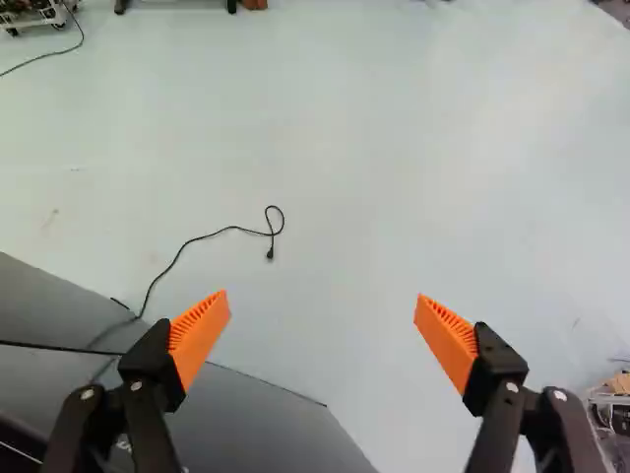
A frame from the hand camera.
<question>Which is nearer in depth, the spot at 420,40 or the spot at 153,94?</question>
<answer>The spot at 153,94</answer>
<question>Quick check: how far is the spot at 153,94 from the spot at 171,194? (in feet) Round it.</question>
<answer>3 ft</answer>
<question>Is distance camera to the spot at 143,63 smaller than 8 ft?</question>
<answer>Yes</answer>
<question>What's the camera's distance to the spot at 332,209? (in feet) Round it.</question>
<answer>4 ft</answer>
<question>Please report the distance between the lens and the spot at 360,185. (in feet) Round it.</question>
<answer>4 ft</answer>
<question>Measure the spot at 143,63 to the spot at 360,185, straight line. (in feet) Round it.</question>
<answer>6 ft</answer>
